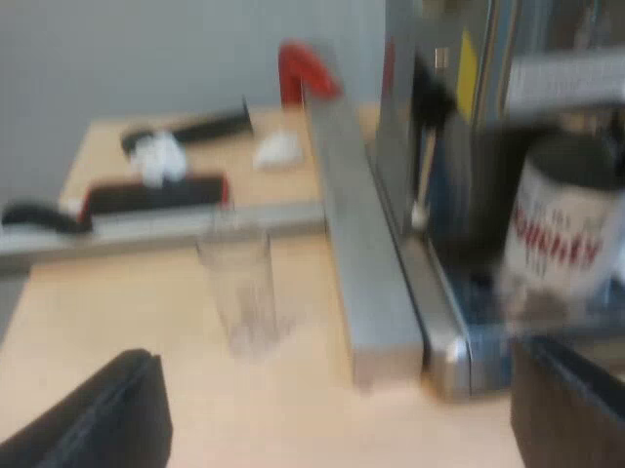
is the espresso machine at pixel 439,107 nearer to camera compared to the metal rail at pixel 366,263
yes
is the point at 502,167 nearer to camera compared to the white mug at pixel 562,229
no
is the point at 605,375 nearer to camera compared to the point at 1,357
yes
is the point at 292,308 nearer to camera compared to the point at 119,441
no
